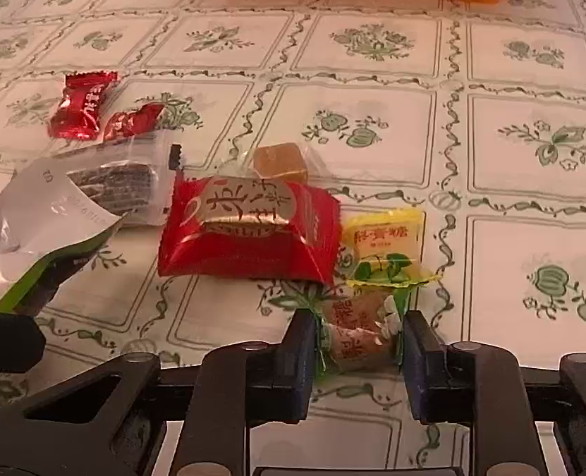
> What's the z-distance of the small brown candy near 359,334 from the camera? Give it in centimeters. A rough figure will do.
15
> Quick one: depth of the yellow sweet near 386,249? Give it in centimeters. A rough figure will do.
18
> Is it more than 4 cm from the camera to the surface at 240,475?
Yes
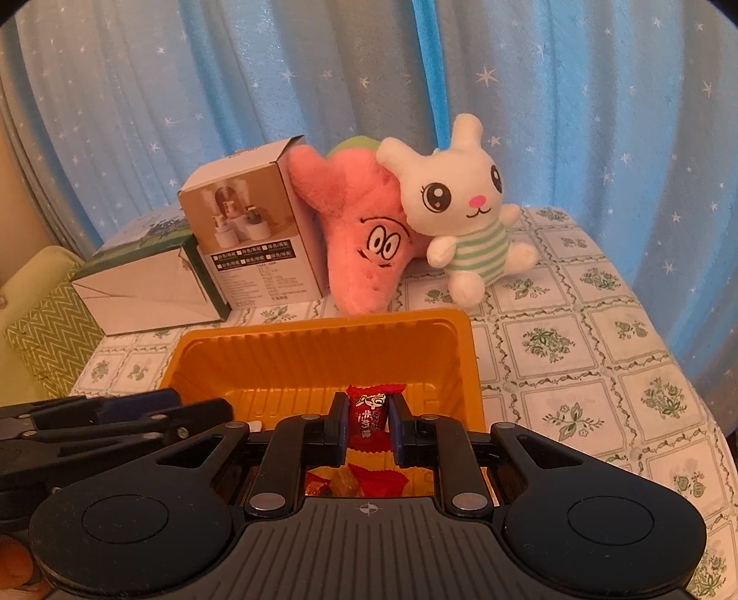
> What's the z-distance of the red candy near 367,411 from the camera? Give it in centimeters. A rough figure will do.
13
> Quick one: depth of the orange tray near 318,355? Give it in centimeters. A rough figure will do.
30
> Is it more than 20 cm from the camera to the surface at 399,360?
Yes
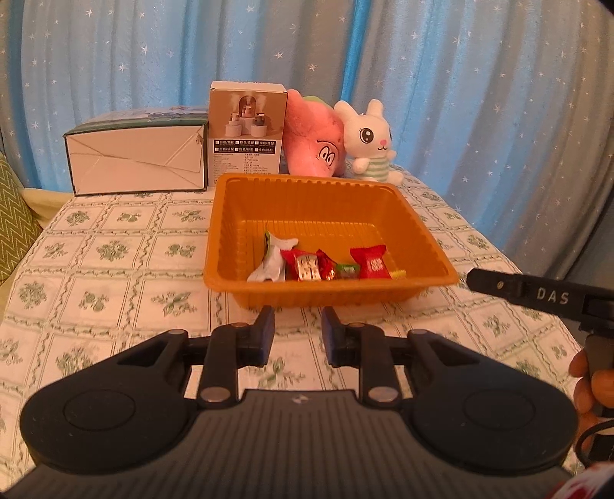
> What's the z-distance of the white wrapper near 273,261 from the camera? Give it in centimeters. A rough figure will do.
32
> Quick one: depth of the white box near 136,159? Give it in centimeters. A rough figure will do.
42
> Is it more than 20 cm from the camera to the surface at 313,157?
Yes
